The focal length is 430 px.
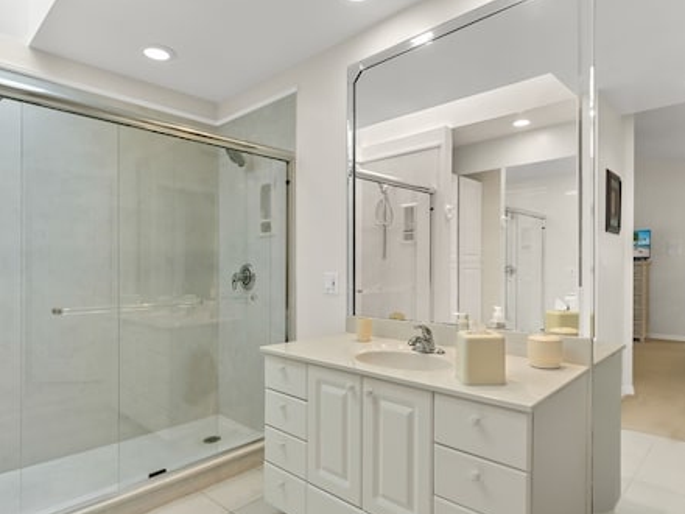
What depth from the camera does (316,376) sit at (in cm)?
169

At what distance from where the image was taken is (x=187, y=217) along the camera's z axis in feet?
9.89

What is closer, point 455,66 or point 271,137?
point 455,66

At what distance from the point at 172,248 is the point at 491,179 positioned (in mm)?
2078

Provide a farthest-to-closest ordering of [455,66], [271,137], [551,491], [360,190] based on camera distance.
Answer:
[271,137], [360,190], [455,66], [551,491]

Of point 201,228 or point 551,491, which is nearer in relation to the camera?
point 551,491

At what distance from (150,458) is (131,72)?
2304mm

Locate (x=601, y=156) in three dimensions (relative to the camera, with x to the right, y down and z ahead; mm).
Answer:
(949, -364, 1536)

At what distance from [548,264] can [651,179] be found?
44 cm

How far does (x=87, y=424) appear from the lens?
2575 mm

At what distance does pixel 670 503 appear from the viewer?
1.33 m

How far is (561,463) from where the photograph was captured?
49.9 inches

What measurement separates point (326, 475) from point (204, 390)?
1585mm

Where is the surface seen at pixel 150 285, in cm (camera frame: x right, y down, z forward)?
(-118, 19, 278)

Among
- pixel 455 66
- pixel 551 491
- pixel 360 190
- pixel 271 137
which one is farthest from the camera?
pixel 271 137

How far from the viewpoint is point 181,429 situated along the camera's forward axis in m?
2.75

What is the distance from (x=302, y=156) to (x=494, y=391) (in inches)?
73.3

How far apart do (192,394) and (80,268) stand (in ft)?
3.40

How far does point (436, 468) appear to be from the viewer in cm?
129

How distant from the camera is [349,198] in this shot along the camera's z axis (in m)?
2.35

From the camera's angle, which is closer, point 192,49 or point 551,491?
point 551,491

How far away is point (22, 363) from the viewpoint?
2.46m

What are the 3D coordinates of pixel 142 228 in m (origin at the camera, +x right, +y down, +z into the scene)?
(-1.23, -0.17, 2.81)
